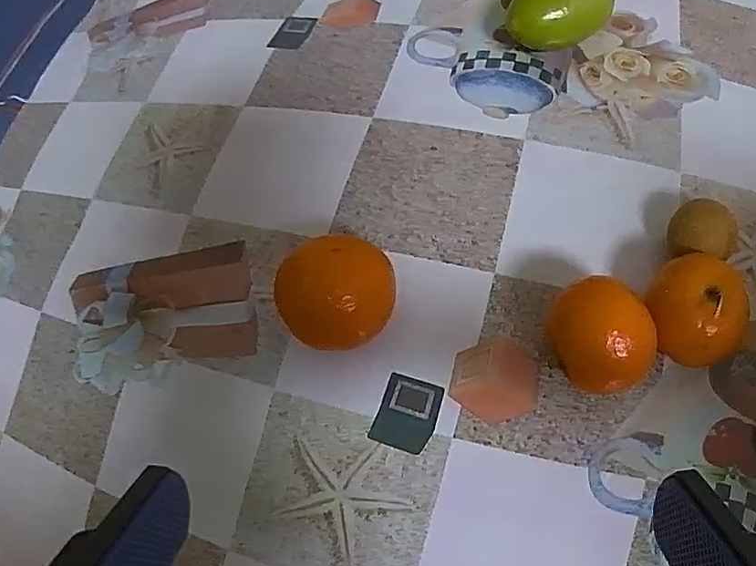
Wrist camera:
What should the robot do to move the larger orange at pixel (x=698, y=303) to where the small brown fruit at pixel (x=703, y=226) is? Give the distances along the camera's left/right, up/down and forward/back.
0.013 meters right, 0.027 meters up, 0.018 meters forward

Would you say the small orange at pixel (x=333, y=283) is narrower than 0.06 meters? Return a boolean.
True

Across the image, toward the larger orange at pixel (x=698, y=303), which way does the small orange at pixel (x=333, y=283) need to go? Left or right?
Right

